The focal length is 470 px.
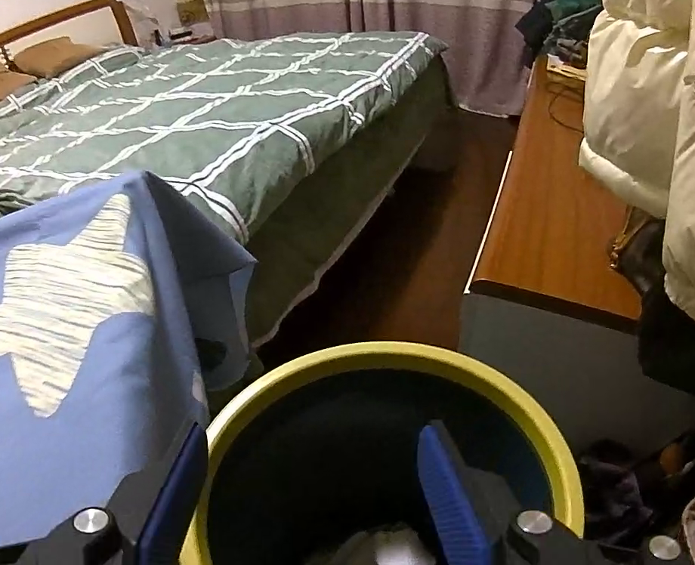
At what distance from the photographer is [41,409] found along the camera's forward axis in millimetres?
229

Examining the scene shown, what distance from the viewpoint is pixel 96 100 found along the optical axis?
157.2cm

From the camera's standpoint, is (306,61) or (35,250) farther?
(306,61)

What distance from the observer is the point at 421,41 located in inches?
68.93

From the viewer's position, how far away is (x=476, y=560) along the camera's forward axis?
6.9 cm

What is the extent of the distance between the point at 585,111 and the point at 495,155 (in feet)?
6.935

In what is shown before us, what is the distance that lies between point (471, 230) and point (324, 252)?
82.3 cm

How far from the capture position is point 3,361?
0.261 metres

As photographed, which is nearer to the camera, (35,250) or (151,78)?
(35,250)

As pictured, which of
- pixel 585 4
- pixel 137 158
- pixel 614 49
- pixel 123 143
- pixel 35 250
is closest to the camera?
pixel 614 49

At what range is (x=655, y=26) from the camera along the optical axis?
0.211m

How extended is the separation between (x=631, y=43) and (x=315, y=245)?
36.30 inches

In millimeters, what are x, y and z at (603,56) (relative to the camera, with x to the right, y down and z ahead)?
(185, -163, 266)

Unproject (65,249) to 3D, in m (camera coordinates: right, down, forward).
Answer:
(-0.250, -0.034, 0.359)

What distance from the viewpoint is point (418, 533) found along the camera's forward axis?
14.73 inches

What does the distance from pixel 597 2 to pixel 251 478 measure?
208.6 centimetres

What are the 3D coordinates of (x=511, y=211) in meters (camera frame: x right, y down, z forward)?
(0.260, -0.114, 0.699)

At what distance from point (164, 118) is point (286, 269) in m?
0.624

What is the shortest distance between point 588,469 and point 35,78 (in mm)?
2669

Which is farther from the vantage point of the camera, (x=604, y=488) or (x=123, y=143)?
(x=123, y=143)

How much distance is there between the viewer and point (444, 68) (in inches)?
75.33

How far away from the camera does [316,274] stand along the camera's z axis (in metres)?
1.137

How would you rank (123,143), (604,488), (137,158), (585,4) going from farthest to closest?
(585,4), (123,143), (137,158), (604,488)
